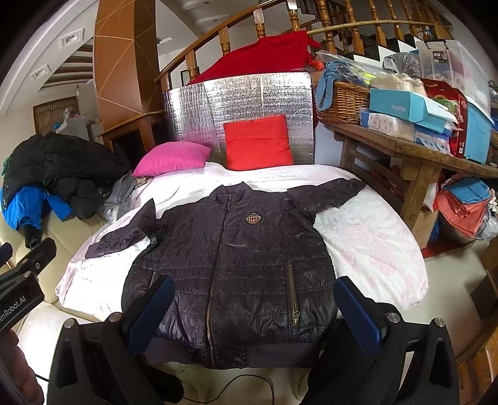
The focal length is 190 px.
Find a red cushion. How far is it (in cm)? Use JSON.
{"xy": [258, 141], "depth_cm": 109.2}
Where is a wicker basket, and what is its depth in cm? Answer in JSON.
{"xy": [342, 102], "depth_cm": 70.5}
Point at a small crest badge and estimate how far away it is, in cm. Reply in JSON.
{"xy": [252, 218], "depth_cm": 57.5}
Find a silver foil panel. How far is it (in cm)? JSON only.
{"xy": [242, 115], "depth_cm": 112.9}
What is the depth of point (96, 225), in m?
0.674
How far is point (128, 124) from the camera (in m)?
0.915
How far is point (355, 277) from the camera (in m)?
0.377
